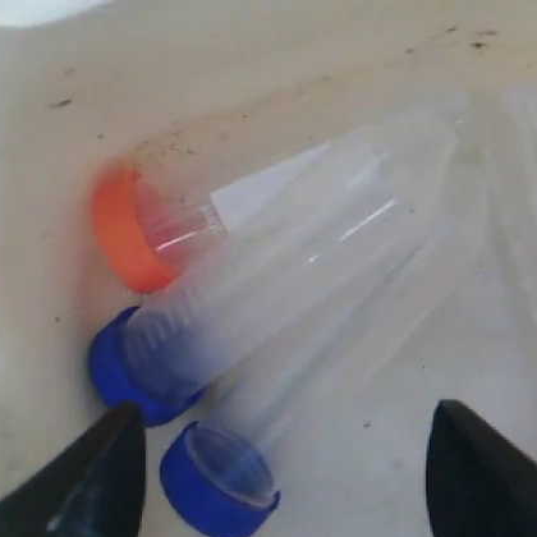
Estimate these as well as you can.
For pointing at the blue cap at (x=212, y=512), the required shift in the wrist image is down.
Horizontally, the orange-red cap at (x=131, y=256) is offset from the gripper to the left.
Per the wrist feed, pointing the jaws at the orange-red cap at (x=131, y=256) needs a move up.
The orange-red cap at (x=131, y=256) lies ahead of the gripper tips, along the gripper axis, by 6.4 cm.
